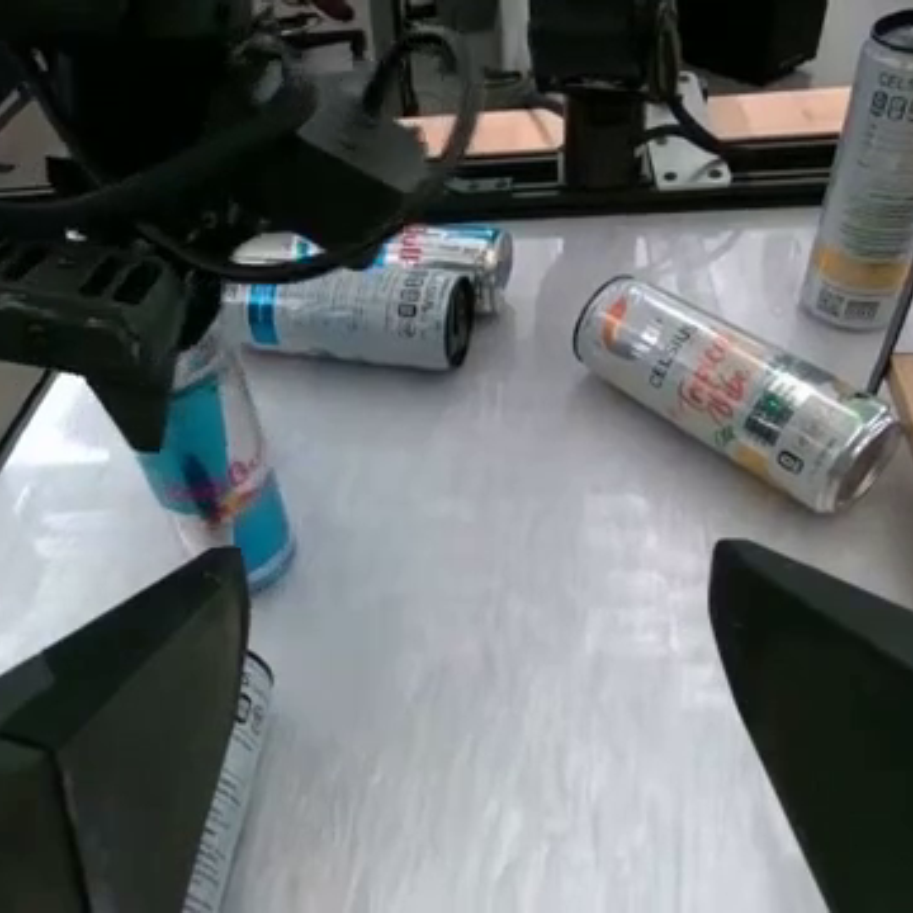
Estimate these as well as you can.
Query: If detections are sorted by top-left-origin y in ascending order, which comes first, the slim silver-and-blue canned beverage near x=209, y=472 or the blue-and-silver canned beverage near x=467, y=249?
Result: the blue-and-silver canned beverage
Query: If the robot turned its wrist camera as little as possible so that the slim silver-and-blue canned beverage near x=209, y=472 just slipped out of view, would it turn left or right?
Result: right
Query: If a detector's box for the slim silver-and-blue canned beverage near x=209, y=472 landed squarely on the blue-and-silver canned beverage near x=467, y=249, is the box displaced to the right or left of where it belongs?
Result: right
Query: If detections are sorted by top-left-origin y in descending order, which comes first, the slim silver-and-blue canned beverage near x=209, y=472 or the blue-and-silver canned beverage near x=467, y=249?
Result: the slim silver-and-blue canned beverage
